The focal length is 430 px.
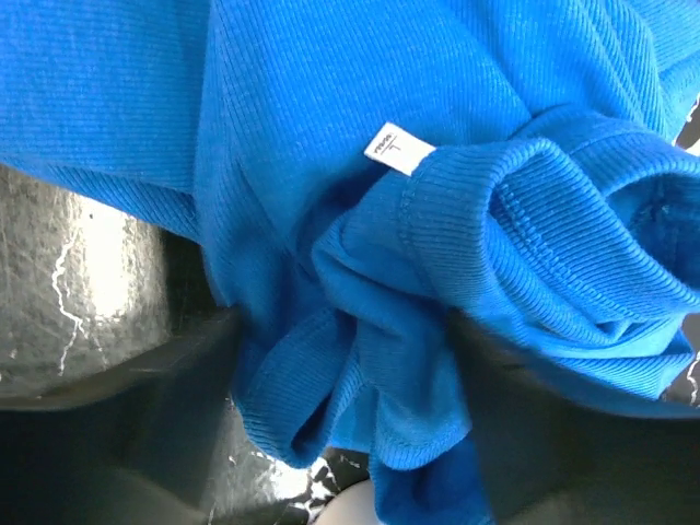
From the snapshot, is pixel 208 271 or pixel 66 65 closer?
pixel 66 65

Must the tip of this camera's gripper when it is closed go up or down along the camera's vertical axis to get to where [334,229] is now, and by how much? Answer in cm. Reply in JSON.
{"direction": "up", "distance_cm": 2.9}

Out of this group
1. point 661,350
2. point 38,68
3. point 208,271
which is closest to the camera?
point 38,68

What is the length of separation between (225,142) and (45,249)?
0.07 m

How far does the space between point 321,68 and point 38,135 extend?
73 millimetres

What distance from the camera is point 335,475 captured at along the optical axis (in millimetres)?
181

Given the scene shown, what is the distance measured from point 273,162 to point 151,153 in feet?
0.12

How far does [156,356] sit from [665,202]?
0.14m

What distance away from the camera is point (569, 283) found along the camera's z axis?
0.11 metres

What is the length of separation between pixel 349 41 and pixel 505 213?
0.194ft

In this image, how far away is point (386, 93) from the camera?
0.11 m

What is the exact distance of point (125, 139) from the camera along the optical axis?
111 millimetres

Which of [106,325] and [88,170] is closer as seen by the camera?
[88,170]

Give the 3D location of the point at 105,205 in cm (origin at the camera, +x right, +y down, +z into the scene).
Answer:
(-7.8, -2.0, 13.5)

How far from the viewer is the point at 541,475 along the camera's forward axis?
7.3 cm

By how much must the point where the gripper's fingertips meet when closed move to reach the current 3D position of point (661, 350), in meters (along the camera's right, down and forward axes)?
(0.115, 0.011, 0.005)

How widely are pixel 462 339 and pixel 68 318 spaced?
126 millimetres

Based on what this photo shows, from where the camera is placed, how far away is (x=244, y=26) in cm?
9.9

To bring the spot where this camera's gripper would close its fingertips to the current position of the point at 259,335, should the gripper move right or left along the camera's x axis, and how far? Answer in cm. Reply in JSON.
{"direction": "left", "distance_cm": 2.6}

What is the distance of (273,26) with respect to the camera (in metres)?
0.10

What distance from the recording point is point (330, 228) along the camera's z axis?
11.4 centimetres

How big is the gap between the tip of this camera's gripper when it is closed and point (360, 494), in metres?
0.08

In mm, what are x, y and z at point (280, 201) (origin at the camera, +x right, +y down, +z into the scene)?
(-19, -17, 112)

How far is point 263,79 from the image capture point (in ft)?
0.33

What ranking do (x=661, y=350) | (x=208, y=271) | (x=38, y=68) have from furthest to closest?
(x=661, y=350) → (x=208, y=271) → (x=38, y=68)

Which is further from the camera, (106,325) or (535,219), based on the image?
(106,325)

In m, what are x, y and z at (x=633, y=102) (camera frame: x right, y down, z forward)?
(0.089, -0.052, 0.134)
